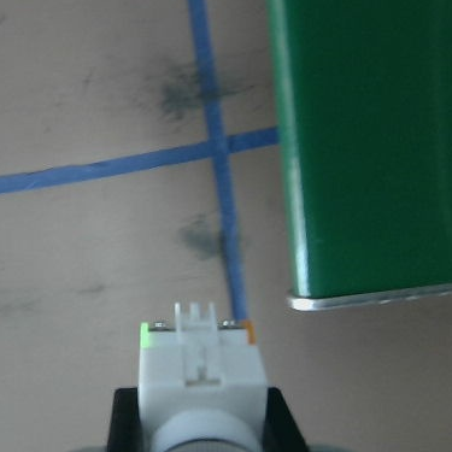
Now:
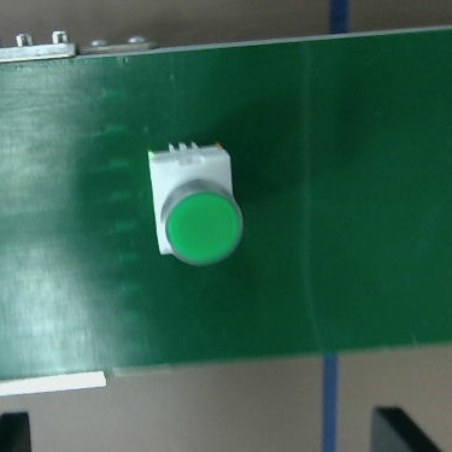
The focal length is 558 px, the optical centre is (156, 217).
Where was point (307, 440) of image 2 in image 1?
out of view
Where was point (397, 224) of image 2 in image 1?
out of view
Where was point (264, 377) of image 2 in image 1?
out of view
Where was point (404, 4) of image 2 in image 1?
out of view
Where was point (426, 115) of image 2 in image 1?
out of view
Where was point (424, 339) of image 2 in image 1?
out of view
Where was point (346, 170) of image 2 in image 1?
out of view
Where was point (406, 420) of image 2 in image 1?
on the gripper
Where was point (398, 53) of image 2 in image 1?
out of view
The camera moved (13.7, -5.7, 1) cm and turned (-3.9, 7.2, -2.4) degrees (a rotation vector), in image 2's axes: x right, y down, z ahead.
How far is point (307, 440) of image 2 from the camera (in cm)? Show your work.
Same point in image 1: out of view, so can't triangulate
Depth ≈ 37.5 cm
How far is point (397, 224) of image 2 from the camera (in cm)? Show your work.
Same point in image 1: out of view, so can't triangulate
Depth ≈ 25.9 cm
